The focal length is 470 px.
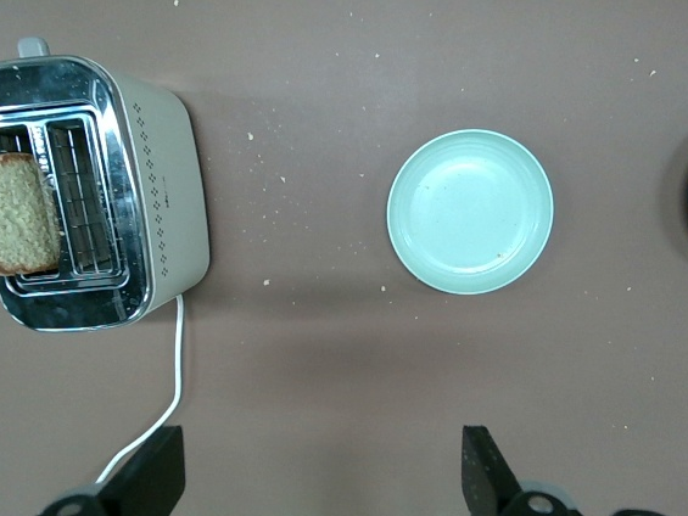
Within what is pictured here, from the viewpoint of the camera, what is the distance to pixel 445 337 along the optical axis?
0.615 meters

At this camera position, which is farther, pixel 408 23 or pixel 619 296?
pixel 619 296

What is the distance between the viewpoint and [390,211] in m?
0.569

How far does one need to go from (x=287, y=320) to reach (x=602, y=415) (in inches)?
17.25

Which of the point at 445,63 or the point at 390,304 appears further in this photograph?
the point at 390,304

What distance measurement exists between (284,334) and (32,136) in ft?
1.162

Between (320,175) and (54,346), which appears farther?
(54,346)

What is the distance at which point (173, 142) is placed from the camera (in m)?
0.513

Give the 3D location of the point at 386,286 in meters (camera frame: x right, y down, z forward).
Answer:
(0.055, 0.037, 0.608)

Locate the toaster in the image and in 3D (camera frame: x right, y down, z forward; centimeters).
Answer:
(162, 192), at (-18.0, -6.5, 47.0)

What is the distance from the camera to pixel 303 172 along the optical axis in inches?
23.19

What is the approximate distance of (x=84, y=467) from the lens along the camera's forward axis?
26.94 inches

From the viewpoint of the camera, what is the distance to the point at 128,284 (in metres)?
0.440

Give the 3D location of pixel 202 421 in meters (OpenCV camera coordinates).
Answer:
(-0.196, 0.228, 0.659)

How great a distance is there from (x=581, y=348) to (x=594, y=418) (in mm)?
101

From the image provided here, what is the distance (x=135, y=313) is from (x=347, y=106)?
0.334 metres

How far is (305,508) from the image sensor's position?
26.53 inches

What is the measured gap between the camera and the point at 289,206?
598 mm
